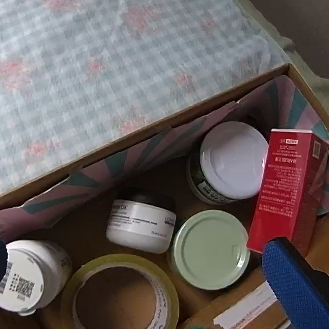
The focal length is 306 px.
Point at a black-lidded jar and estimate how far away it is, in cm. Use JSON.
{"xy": [142, 221], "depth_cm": 23.1}
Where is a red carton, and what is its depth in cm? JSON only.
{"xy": [287, 197], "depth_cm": 21.8}
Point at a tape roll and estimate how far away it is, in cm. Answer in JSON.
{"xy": [120, 308], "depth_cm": 25.3}
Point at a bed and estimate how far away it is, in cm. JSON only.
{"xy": [37, 22], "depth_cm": 33.9}
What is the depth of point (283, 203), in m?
0.219
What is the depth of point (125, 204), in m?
0.240
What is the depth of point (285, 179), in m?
0.223
